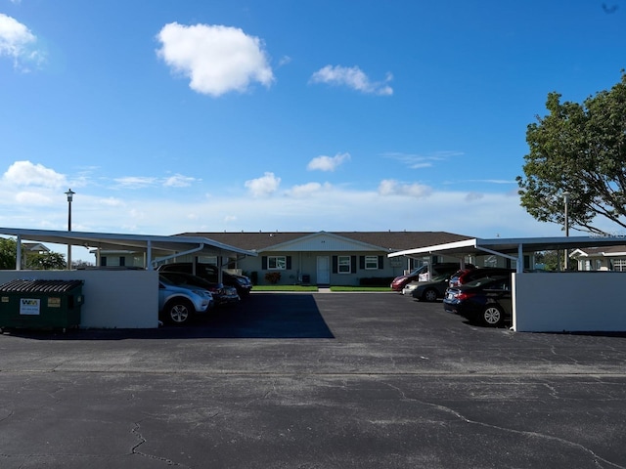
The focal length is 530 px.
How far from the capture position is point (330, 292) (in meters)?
29.3

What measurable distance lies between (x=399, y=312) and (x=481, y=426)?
12.5 metres

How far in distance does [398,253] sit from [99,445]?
2513cm

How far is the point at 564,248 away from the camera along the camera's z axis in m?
20.4

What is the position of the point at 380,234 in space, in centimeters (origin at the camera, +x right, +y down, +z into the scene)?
(551, -4, 4353)

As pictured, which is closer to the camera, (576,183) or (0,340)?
(0,340)

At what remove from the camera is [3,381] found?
808 centimetres

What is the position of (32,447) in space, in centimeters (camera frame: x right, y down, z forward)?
(-273, 208, 517)

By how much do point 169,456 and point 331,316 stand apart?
12.2 metres

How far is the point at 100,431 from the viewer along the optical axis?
5.66m

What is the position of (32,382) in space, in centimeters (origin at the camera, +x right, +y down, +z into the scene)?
(-424, 224, 801)

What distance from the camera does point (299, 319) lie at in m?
15.8

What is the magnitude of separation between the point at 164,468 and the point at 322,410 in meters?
2.30

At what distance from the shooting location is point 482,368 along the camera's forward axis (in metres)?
9.17

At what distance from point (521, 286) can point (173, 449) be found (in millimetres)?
11123

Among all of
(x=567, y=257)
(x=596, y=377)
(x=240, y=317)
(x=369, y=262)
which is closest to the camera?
(x=596, y=377)

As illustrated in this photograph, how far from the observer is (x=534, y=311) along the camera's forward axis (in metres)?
13.8

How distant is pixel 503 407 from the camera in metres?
6.64

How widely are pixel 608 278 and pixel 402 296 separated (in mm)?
13005

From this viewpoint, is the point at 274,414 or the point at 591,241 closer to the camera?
the point at 274,414

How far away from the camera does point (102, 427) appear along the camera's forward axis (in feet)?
19.0

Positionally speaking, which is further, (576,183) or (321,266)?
(321,266)

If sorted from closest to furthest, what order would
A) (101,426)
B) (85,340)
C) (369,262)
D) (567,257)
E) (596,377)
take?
(101,426), (596,377), (85,340), (567,257), (369,262)
